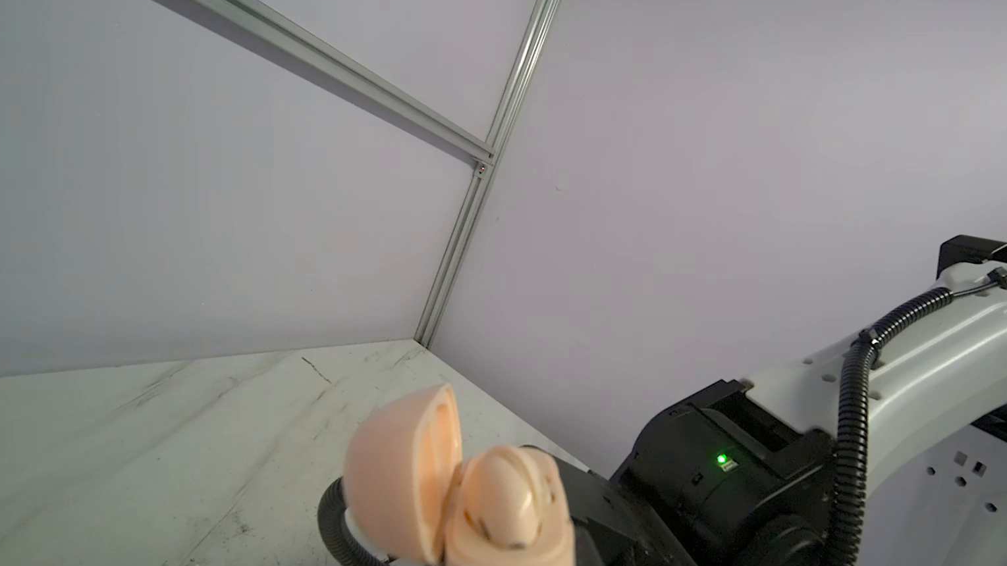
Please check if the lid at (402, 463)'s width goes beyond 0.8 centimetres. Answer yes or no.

yes

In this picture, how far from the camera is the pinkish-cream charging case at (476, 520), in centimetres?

approximately 7.4 centimetres

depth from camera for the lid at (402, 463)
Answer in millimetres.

approximately 76 millimetres

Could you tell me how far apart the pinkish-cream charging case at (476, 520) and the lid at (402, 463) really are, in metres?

approximately 0.015 metres

